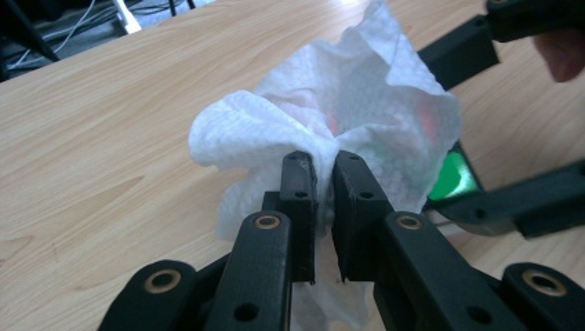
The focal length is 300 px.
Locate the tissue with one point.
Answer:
(345, 111)

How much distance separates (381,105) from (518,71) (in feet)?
0.74

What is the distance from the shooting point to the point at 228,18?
12.68 inches

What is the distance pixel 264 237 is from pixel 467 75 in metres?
0.11

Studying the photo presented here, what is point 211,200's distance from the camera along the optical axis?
7.47 inches

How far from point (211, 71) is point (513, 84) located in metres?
0.25

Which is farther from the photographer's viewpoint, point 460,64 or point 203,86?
point 203,86

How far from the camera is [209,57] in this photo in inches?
11.11

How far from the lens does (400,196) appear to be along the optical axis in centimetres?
9.3

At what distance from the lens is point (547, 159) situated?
0.622ft

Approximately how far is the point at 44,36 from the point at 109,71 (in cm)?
167.7

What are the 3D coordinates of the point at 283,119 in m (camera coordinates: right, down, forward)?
(-0.002, -0.014, 0.089)

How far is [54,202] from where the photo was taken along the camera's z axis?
7.79 inches

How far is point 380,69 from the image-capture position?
0.298 feet

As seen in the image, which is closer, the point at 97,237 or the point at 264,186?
the point at 264,186

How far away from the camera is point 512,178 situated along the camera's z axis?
0.602 ft

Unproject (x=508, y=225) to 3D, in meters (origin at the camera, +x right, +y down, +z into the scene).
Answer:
(0.065, 0.018, 0.088)

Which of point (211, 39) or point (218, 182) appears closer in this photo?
point (218, 182)
